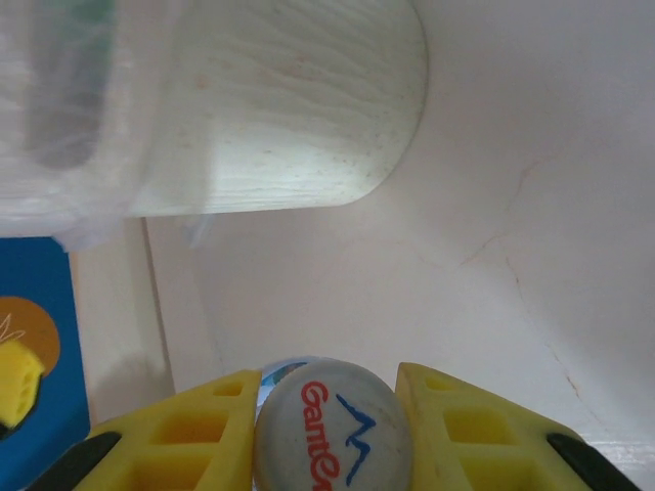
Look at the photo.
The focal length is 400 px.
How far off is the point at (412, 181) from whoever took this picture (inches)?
13.7 in

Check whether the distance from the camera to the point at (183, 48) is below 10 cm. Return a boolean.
false

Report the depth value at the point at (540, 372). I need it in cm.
27.7 cm

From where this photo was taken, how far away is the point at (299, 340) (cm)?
46.8 cm

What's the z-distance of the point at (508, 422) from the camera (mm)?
67 mm

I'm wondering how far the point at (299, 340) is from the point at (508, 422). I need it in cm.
41.4 cm

